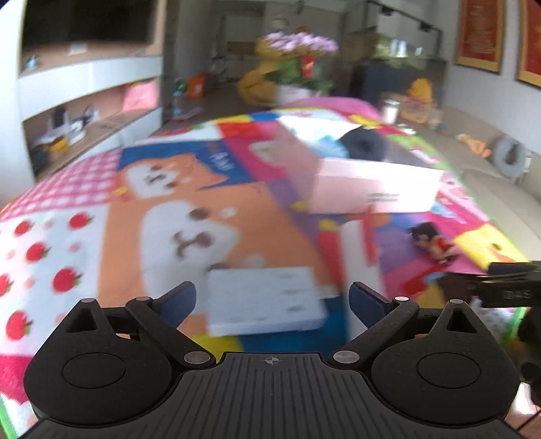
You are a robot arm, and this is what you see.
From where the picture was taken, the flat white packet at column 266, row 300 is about 132 millimetres away.
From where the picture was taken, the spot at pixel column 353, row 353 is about 61 millimetres away.
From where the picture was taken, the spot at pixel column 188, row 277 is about 187 millimetres away.
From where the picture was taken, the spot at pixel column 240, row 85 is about 1870 millimetres away.
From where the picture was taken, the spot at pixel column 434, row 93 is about 1924 millimetres away.
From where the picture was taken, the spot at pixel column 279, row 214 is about 272 millimetres away.
